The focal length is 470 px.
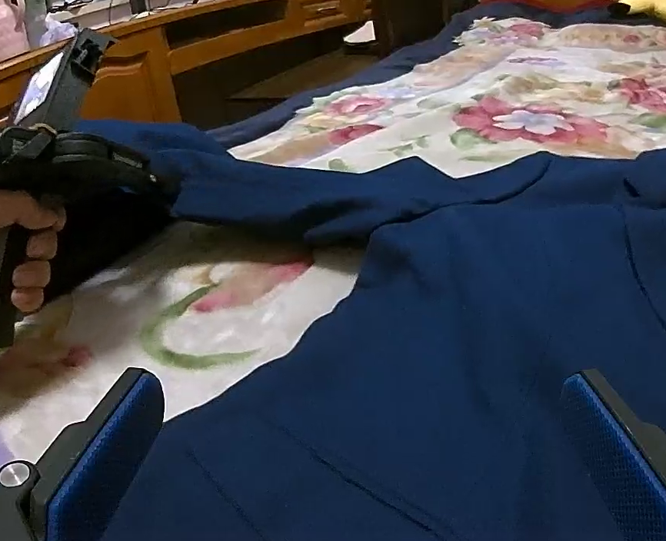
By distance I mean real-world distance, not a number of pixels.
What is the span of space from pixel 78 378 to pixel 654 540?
0.298m

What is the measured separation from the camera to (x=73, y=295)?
355mm

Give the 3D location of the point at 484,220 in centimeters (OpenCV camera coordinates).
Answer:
(9.9, -3.2, 30.6)

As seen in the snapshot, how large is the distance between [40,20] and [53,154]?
3.546 feet

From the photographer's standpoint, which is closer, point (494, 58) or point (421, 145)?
point (421, 145)

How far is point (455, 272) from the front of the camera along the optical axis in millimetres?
282

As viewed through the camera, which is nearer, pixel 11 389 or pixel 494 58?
pixel 11 389

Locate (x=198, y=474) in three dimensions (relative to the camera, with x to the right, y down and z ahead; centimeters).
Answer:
(-5.8, 8.7, 18.9)

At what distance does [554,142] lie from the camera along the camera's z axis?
0.484 meters

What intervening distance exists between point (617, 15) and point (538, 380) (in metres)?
1.336

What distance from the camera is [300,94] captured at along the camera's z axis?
2.730 feet

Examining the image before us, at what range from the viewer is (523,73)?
0.775m

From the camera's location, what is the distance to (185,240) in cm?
41.1

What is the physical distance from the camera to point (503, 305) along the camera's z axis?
0.831 feet

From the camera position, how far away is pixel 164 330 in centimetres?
30.6

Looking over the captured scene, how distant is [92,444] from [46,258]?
0.696 feet

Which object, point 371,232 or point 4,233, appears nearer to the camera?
point 4,233

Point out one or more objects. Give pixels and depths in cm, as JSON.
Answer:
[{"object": "floral blanket", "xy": [227, 305], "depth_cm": 32.3}]
